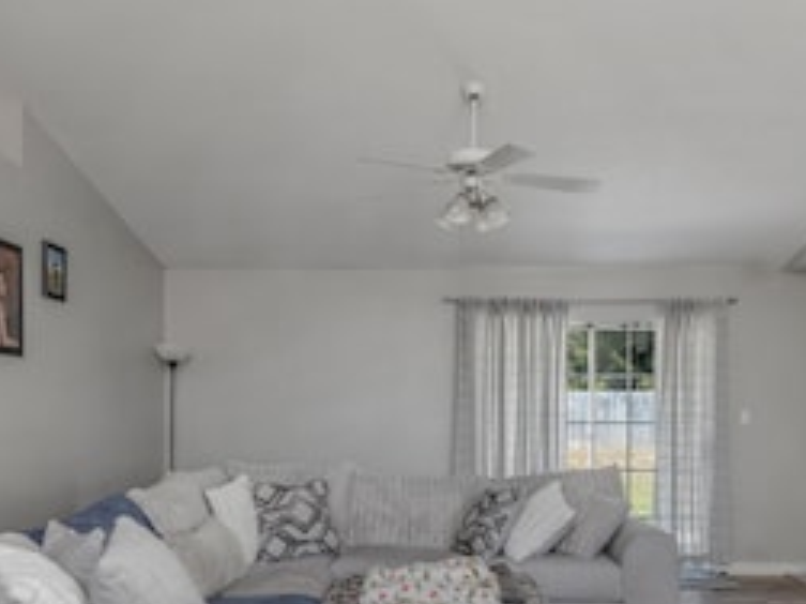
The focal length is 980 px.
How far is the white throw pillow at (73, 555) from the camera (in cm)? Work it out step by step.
Edge pixels: (42, 537), (103, 553)
Real span: about 17.2 cm
Span in the image = sqrt((103 - 42)^2 + (553 - 537)^2) = 63 px
Depth = focal length * real span / span in the image = 980 * 17.2 / 63 = 267.6 cm
